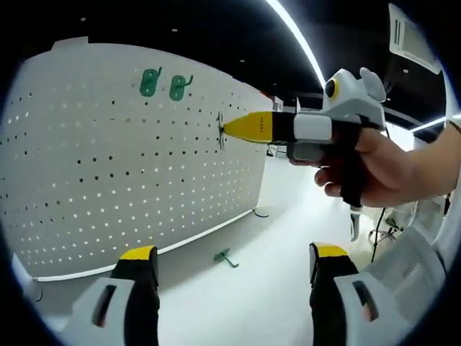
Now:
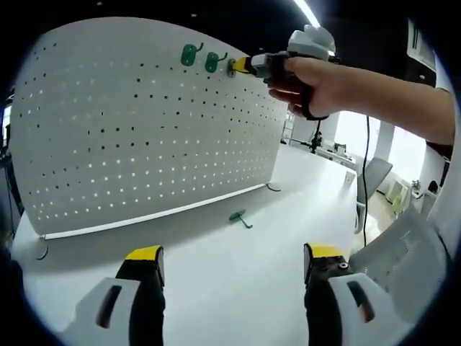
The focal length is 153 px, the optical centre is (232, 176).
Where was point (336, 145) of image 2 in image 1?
hidden
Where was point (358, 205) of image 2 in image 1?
[352, 213]
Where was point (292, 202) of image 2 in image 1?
[282, 229]
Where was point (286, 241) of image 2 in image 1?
[276, 278]
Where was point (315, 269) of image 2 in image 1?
on the gripper
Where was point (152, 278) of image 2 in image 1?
on the gripper
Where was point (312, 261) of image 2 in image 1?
on the gripper
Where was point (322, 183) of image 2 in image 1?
[312, 198]
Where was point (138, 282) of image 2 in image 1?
on the gripper
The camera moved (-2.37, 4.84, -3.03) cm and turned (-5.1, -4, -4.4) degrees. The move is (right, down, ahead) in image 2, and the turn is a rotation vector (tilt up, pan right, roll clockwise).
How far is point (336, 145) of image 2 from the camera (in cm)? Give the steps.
Match in image 1: hidden, so can't triangulate
Estimated depth: about 328.0 cm
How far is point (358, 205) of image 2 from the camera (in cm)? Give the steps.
Match in image 1: (352, 213)
Lens distortion: too large to triangulate
Estimated depth: about 72.7 cm
